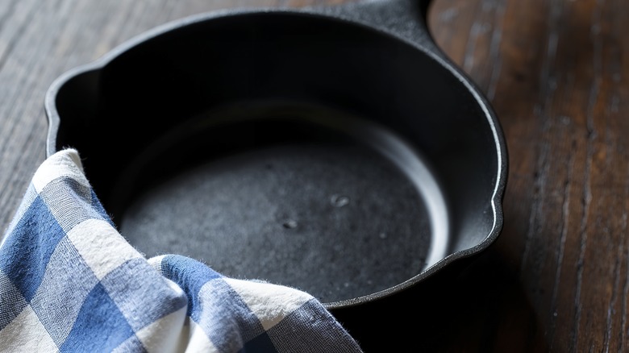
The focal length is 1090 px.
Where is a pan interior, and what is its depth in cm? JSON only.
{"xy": [286, 200], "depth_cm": 51.9}
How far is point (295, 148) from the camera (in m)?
0.550
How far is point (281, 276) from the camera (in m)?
0.479
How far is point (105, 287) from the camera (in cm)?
39.1
